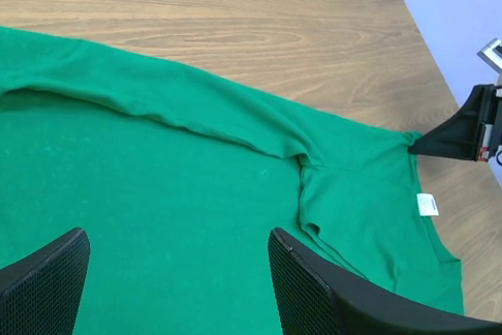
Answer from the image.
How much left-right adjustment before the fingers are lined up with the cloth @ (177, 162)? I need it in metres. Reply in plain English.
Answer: The sideways correction needed to align the end effector with the cloth is 0.009 metres left.
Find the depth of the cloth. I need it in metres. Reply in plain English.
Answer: From the look of it, the cloth is 0.394 metres from the camera.
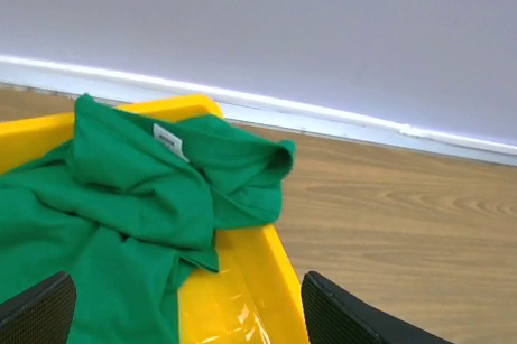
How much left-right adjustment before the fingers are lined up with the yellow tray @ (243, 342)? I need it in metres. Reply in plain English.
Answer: The sideways correction needed to align the end effector with the yellow tray is 0.040 metres right.
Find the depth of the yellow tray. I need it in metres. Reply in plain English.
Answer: From the look of it, the yellow tray is 0.371 metres from the camera.
